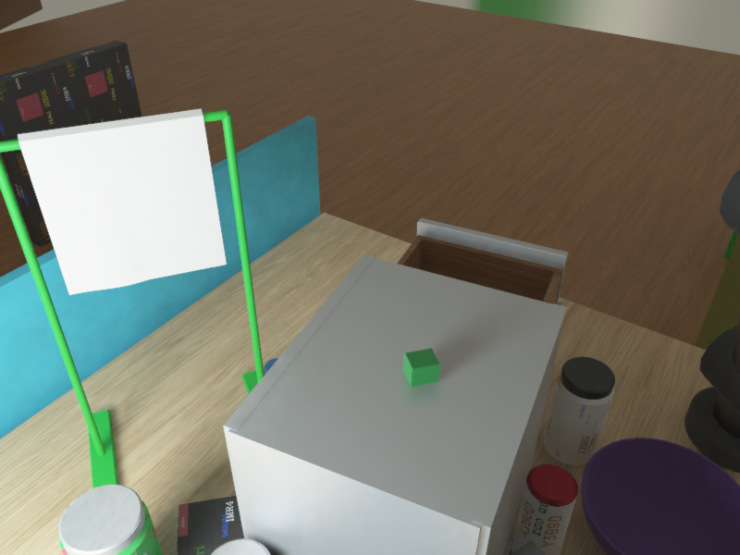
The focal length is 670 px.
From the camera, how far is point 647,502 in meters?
0.83

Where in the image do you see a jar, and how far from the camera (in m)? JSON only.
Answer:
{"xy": [579, 410], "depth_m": 0.819}

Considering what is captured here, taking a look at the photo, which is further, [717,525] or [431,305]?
[717,525]

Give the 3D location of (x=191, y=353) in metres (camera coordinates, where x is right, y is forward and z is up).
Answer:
(-0.282, 1.056, -0.121)

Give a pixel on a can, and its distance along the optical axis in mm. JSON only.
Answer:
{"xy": [546, 509], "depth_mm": 686}

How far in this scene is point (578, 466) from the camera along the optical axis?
0.88m

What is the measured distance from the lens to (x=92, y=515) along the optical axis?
0.65m

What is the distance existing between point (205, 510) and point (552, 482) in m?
0.40

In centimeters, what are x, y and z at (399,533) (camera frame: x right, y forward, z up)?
(2.4, 55.7, -21.3)

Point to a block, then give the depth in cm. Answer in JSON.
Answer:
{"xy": [421, 367], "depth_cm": 61.5}

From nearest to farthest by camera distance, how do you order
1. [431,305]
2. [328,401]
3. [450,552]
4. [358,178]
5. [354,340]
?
[450,552], [328,401], [354,340], [431,305], [358,178]

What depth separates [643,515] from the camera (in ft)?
2.69

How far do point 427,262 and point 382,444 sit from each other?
38.9 centimetres

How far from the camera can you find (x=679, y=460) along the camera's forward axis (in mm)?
822

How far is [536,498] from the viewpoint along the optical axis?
2.257ft

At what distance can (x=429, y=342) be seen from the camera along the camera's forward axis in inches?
26.65

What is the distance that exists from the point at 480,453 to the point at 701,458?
1.296ft

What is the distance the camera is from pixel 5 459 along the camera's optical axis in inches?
35.02

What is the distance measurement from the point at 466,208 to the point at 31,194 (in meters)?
1.63

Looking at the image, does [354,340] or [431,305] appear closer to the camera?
[354,340]
